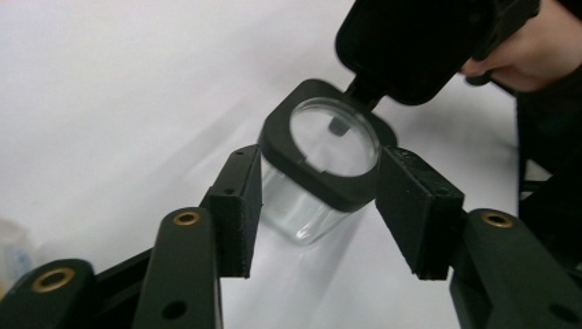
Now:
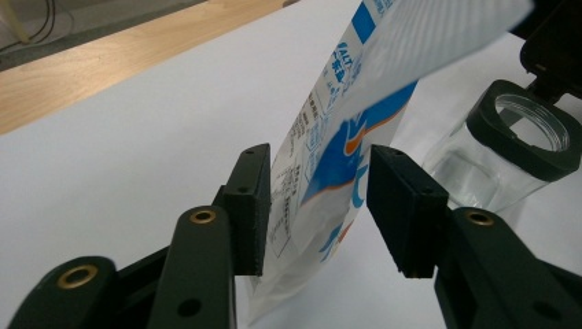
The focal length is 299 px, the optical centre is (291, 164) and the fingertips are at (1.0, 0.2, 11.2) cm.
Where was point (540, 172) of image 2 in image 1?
[337, 203]
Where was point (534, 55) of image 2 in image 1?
[350, 49]
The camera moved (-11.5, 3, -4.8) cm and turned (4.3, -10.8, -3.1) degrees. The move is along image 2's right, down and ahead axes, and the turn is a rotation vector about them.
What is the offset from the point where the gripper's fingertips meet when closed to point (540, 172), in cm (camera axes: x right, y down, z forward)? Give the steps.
Match in image 1: (337, 203)
Lens distortion: small
Corrected for the turn = (337, 203) rotated by (-4.3, 10.8, 3.1) degrees = (395, 233)
Shift in x = 395 - 540 = -145 px
Pixels from centre = 395 - 291 = 104 px
Depth = (focal length * move right - pixels from centre * move ahead) / shift = (299 * (-11.5) - 104 * (-4.8)) / (-145) = (-3438.5 - (-499.2)) / (-145) = -2939.3 / (-145) = 20.3 cm
Right of the camera: about 17.1 cm
Down from the camera: about 0.5 cm
From the fingertips = (right, down, depth) - fingertips = (17.1, 0.5, 20.3) - (1.0, 0.2, 11.2) = (16.1, 0.3, 9.1) cm
Would closing now pinch that exact spot? no
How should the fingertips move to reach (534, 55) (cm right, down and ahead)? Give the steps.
Match in image 1: (350, 49)
Lens distortion: small
Corrected for the turn = (350, 49) rotated by (-4.3, 10.8, 3.1) degrees = (415, 73)
Shift in x = 415 - 534 = -119 px
Pixels from centre = 415 - 291 = 124 px
Depth = (focal length * move right - pixels from centre * move ahead) / shift = (299 * (-11.5) - 124 * (-4.8)) / (-119) = (-3438.5 - (-595.2)) / (-119) = -2843.3 / (-119) = 23.9 cm
Right of the camera: about 19.7 cm
Down from the camera: about -8.8 cm
From the fingertips = (right, down, depth) - fingertips = (19.7, -8.8, 23.9) - (1.0, 0.2, 11.2) = (18.7, -9.0, 12.7) cm
Would closing now pinch that exact spot? no
